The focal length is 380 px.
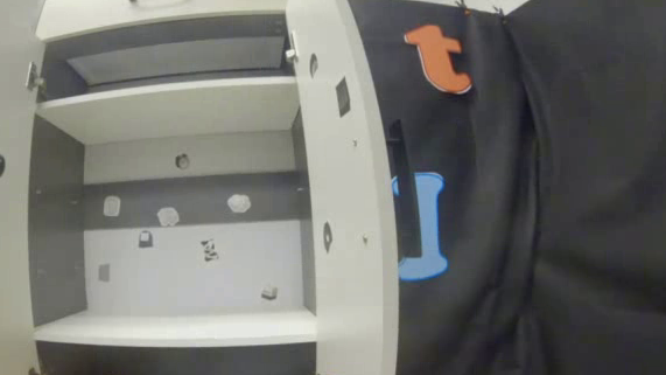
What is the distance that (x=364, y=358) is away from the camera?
0.319 meters

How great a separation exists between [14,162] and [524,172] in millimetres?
1329

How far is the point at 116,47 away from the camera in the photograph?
61.4 cm

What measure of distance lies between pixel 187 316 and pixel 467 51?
50.62 inches

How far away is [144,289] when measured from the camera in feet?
2.382

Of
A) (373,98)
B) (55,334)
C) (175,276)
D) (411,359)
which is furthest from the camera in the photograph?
(411,359)

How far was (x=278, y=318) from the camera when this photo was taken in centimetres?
67.3

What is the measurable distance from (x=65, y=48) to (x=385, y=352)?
783 mm

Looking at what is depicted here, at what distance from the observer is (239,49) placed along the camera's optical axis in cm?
75.0

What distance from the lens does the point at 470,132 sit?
44.33 inches

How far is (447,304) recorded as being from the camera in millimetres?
996

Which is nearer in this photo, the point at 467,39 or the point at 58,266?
the point at 58,266

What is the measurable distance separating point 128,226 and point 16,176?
1.106 ft

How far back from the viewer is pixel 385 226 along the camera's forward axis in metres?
0.304

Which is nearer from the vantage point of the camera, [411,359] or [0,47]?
[0,47]

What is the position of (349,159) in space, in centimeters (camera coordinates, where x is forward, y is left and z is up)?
(37.7, -1.7, 3.2)

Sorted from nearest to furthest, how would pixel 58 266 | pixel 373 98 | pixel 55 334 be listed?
pixel 373 98, pixel 55 334, pixel 58 266

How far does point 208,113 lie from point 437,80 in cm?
78.6

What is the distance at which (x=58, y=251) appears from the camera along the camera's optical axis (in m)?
0.572

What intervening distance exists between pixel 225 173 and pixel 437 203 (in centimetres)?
59.0

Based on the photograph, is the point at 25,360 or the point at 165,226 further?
the point at 165,226

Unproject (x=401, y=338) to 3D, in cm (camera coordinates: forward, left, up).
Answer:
(94.9, -21.4, -45.2)

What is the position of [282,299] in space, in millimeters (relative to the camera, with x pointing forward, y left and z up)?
(800, 105, -284)
